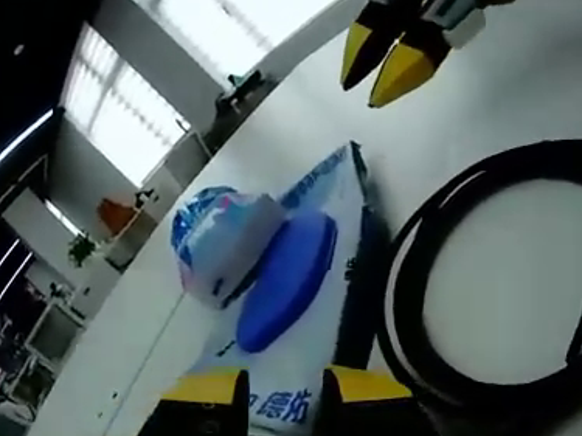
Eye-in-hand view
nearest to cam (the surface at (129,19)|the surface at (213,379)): the surface at (213,379)
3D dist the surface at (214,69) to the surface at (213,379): 2886 millimeters
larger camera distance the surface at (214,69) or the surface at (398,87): the surface at (214,69)
